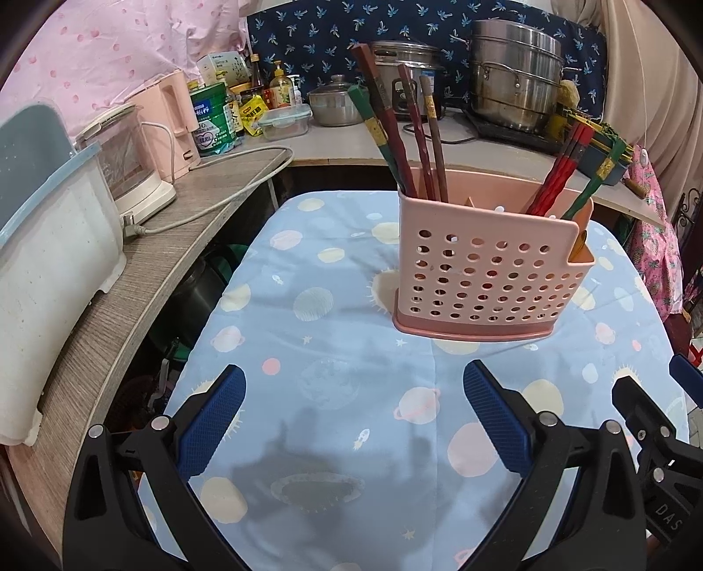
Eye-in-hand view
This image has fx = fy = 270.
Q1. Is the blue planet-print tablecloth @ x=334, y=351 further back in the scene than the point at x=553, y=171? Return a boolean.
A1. true

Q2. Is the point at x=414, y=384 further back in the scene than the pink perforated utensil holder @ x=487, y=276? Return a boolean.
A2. true

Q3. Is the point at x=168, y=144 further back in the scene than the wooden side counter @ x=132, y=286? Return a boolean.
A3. true

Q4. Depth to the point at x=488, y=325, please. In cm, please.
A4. 23.7

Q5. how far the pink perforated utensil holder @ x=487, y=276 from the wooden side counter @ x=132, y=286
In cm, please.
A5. 38.9

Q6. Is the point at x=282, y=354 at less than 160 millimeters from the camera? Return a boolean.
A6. false

